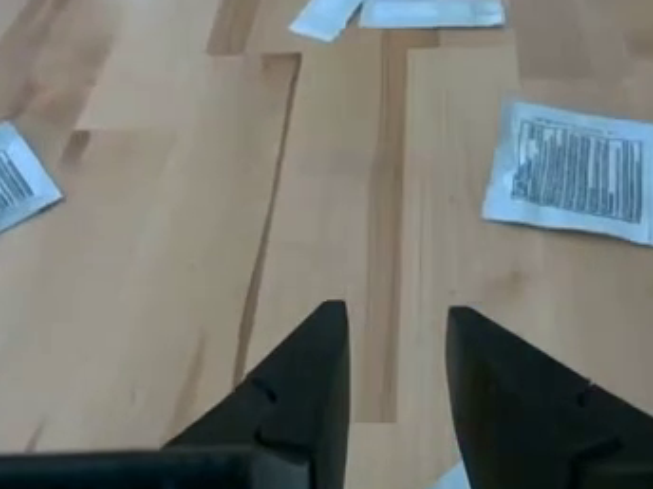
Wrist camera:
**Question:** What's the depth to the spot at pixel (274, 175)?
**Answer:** 21.6 cm

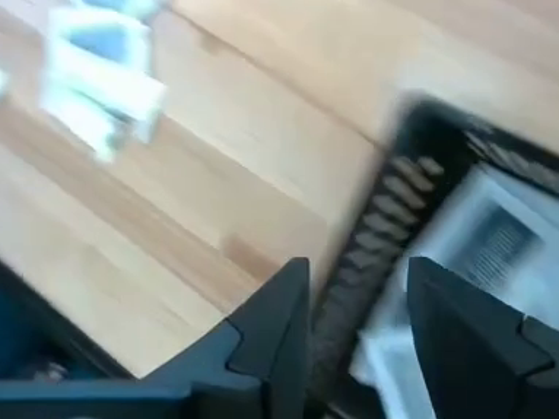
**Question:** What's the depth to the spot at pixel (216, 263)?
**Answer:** 23.3 cm

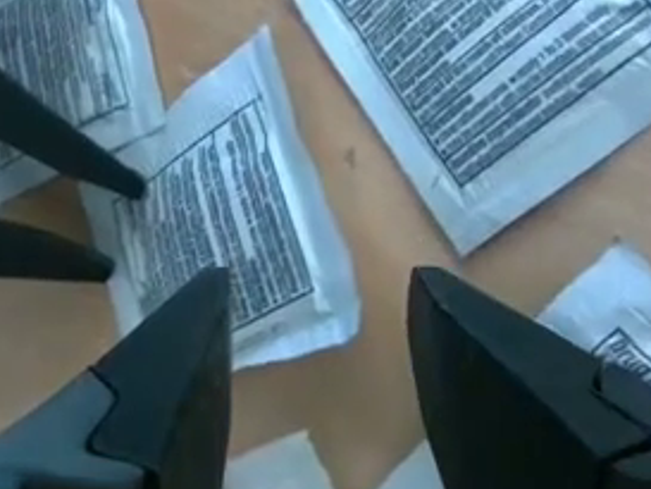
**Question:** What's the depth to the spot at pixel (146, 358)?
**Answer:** 7.7 cm

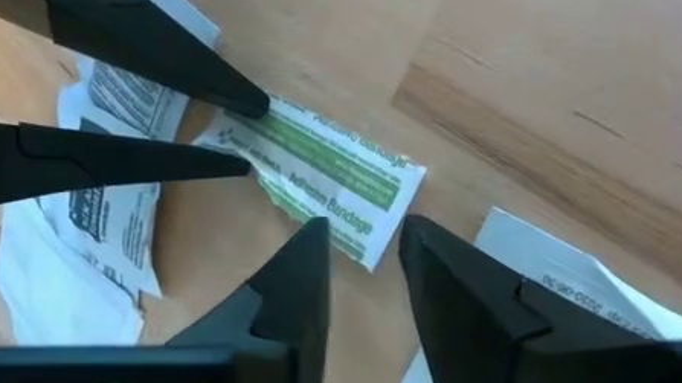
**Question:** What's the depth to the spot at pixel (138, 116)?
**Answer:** 14.5 cm

